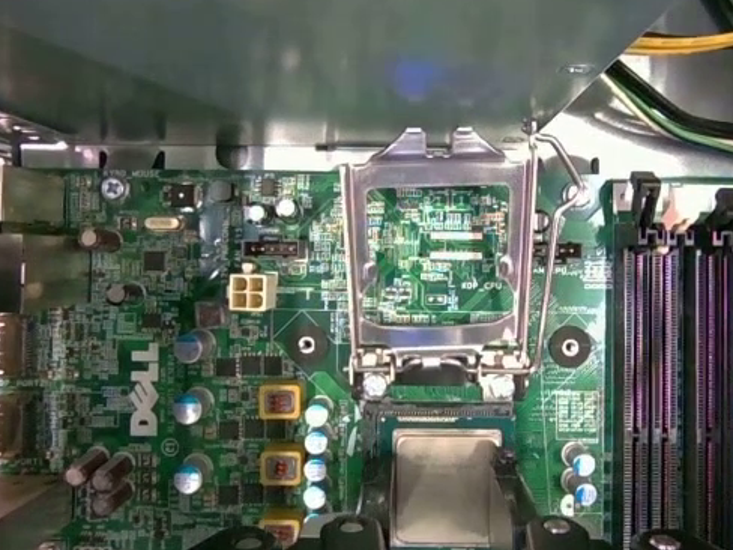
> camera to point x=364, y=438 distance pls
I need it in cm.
16.9 cm
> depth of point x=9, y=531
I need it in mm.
149 mm
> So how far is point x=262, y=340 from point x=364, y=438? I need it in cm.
4.0 cm
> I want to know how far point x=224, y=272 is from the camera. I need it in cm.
17.3 cm
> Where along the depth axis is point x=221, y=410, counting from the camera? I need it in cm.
17.4 cm
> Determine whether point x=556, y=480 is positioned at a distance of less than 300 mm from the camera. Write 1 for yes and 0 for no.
1
